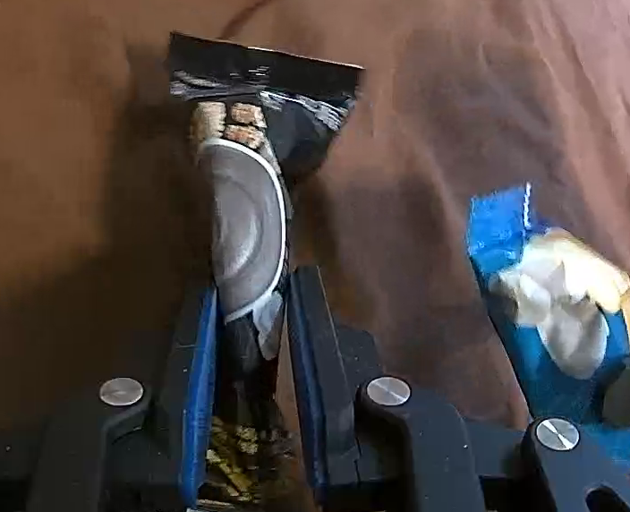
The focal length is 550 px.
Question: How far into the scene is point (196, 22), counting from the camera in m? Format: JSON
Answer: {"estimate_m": 0.195}

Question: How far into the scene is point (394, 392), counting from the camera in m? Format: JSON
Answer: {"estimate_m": 0.093}

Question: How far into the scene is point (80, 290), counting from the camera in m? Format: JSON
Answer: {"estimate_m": 0.160}

